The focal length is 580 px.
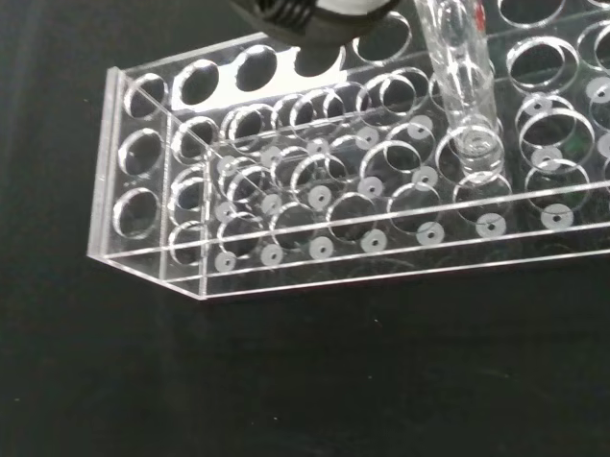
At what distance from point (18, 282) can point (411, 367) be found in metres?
0.222

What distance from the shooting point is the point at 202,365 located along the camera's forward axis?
269 millimetres

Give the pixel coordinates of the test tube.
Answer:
[459,75]

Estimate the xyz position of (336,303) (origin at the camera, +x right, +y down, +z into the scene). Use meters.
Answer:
(0.014, 0.033, 0.254)

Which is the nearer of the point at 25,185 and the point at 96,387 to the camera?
the point at 96,387

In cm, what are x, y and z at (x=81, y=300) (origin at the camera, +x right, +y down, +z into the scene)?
(-11.6, 3.8, 30.7)

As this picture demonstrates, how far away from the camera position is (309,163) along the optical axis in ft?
0.882

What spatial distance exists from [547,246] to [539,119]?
52 mm

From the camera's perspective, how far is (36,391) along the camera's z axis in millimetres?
299

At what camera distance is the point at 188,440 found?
0.260 m

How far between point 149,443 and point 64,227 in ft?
0.430

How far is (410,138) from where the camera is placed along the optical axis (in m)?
0.254

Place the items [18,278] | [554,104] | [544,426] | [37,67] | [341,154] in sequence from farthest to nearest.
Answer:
1. [37,67]
2. [18,278]
3. [341,154]
4. [554,104]
5. [544,426]

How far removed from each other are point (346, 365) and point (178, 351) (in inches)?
3.26

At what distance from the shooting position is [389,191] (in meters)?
0.249

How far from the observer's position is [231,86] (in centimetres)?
22.7

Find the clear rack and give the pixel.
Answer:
(315,218)

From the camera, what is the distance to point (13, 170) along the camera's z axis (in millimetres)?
357

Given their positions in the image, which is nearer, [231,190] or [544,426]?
[544,426]
